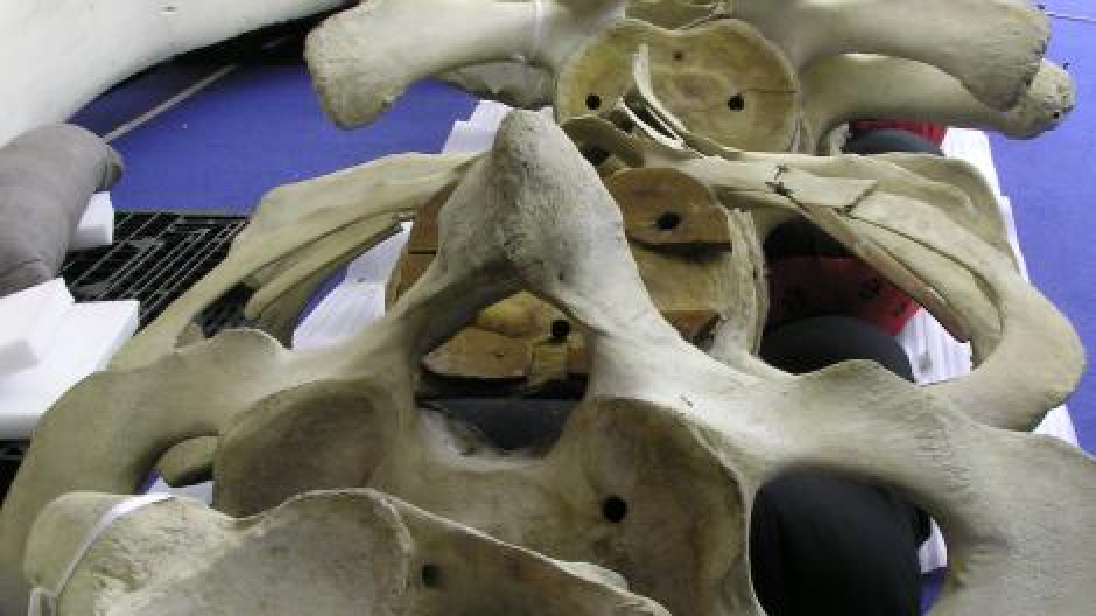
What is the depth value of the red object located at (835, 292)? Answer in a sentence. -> From where the picture was taken, the red object located at (835, 292) is about 2.18 metres away.
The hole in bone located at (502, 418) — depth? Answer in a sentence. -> The hole in bone located at (502, 418) lies at roughly 1.60 metres from the camera.
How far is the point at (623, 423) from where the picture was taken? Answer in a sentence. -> Looking through the camera, the point at (623, 423) is about 1.39 metres away.
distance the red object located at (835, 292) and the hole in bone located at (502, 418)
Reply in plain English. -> Straight-line distance, the red object located at (835, 292) to the hole in bone located at (502, 418): 0.68 metres.
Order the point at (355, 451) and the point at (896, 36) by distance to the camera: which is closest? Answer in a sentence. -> Out of the point at (355, 451) and the point at (896, 36), closest to the camera is the point at (355, 451).
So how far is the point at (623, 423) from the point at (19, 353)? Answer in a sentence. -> A string stretched from the point at (623, 423) to the point at (19, 353) would measure 1.09 metres.
